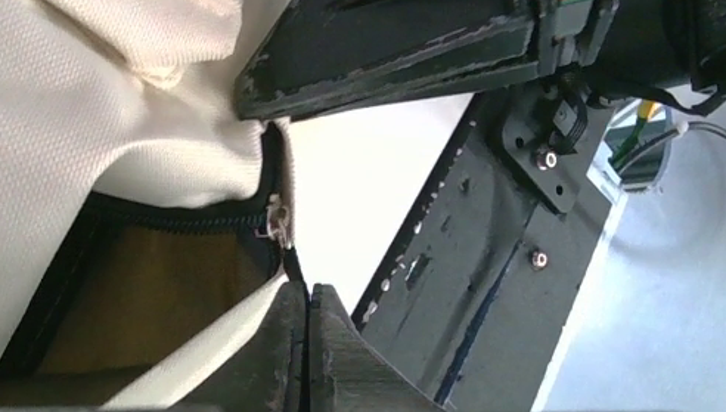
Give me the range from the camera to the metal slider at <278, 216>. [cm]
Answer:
Roughly 17.1 centimetres from the viewpoint.
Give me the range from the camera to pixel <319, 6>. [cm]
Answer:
Roughly 17.4 centimetres from the viewpoint.
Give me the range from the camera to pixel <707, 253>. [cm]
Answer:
Roughly 46.9 centimetres from the viewpoint.
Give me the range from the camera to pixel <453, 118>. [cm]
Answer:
Roughly 33.1 centimetres from the viewpoint.
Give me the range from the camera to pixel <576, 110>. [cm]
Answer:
Roughly 36.8 centimetres from the viewpoint.
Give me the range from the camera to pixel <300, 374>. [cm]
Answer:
Roughly 9.5 centimetres from the viewpoint.
